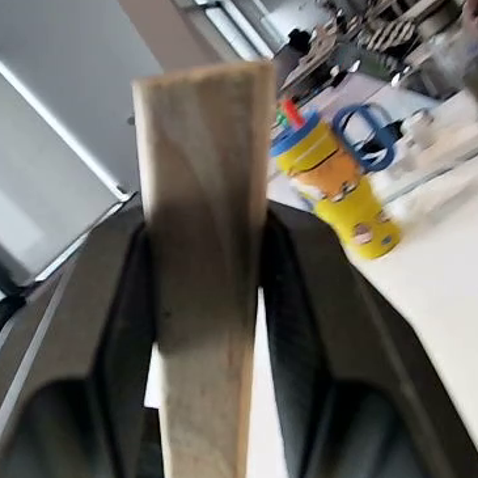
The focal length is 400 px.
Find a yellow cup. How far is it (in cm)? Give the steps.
Position in the image: (325, 173)
Edge pixels: (291, 131), (386, 252)
Size in the image = sqrt((386 - 291)^2 + (252 - 131)^2) = 154 px
Real size: about 20.8 cm
Depth = focal length * real size / size in the image = 400 * 20.8 / 154 = 54.0 cm
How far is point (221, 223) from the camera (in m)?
0.078
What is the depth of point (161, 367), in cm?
9.3
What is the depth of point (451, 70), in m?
0.628
